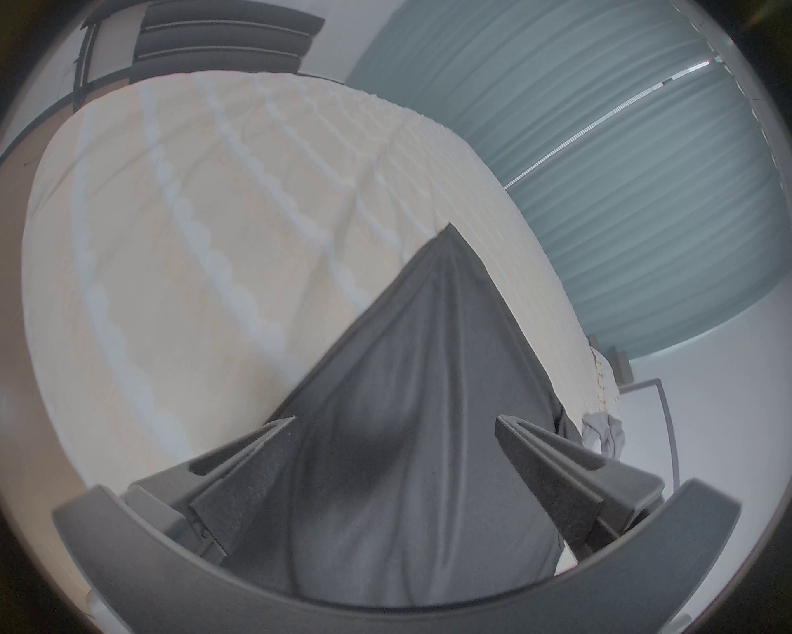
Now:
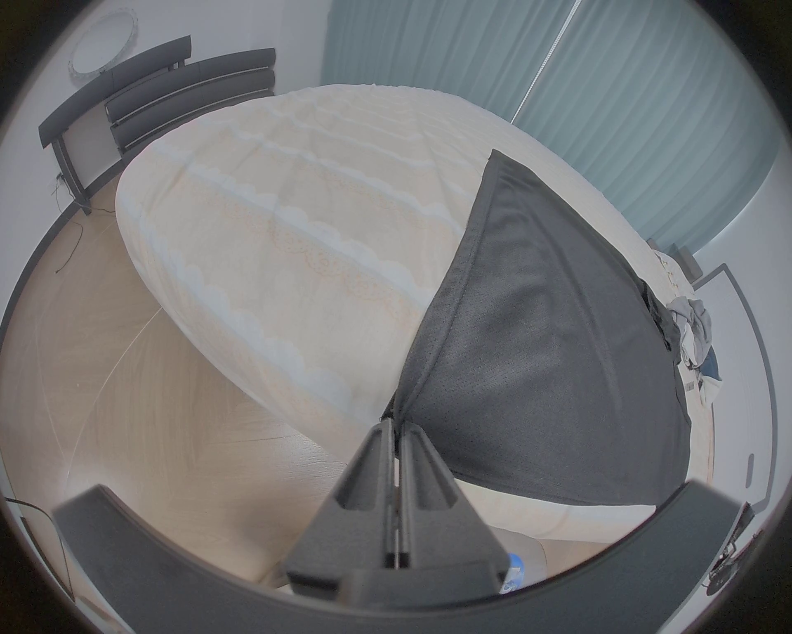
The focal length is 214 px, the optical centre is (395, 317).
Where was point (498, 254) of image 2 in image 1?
[338, 414]
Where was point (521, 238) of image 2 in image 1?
[399, 380]
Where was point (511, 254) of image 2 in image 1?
[362, 411]
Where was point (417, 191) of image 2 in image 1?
[267, 286]
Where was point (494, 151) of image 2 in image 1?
[449, 227]
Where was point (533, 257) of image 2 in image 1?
[401, 412]
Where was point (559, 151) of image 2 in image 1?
[538, 229]
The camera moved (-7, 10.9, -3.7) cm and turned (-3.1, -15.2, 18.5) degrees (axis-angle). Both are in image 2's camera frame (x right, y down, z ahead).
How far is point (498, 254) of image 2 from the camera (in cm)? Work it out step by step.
Match in image 1: (338, 414)
Lens distortion: too large to triangulate
Depth by eye ≈ 16.7 cm
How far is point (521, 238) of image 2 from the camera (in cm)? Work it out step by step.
Match in image 1: (399, 380)
Lens distortion: too large to triangulate
Depth by eye ≈ 19.1 cm
